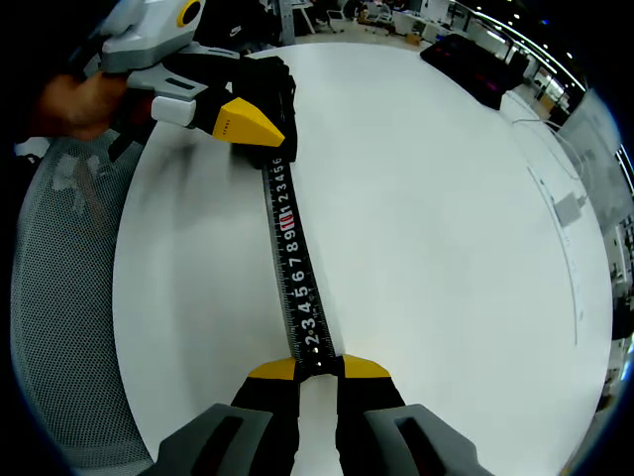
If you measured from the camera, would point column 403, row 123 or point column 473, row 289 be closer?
point column 473, row 289
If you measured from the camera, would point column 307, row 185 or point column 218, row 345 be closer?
point column 218, row 345
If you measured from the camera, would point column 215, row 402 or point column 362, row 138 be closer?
point column 215, row 402
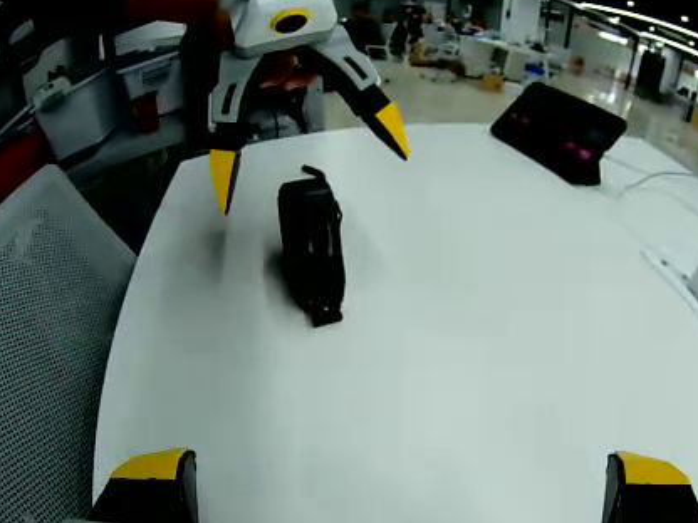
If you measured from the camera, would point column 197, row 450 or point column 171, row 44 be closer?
point column 197, row 450
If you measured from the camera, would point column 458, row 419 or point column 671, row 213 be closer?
point column 458, row 419
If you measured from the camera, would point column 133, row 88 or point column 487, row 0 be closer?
point column 133, row 88
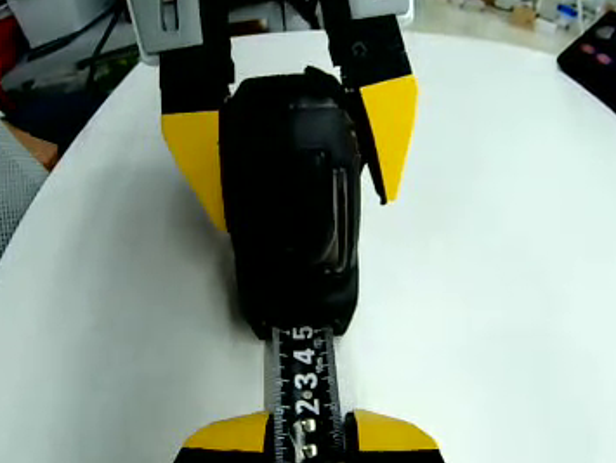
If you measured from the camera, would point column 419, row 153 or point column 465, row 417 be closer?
point column 465, row 417
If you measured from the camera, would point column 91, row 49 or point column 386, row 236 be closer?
point column 386, row 236
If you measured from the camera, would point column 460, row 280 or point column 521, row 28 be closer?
point column 460, row 280
